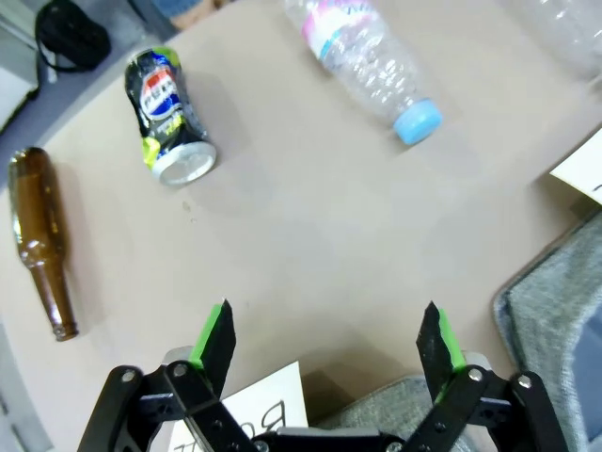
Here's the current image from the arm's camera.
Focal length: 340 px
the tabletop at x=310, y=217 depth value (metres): 0.26
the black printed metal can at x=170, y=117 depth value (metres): 0.23
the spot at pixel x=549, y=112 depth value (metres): 0.24
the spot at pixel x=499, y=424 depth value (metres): 0.09
